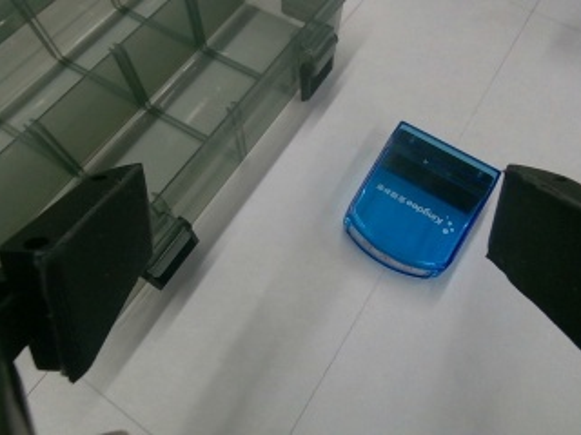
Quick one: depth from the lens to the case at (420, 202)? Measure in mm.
166 millimeters
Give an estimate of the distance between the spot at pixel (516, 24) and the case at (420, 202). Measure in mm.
159 millimeters
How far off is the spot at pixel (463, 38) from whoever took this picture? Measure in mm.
234 millimeters
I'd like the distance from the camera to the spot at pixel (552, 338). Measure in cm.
16.4 centimeters
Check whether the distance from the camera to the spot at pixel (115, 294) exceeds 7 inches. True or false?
false
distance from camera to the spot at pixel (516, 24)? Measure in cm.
24.0 centimeters
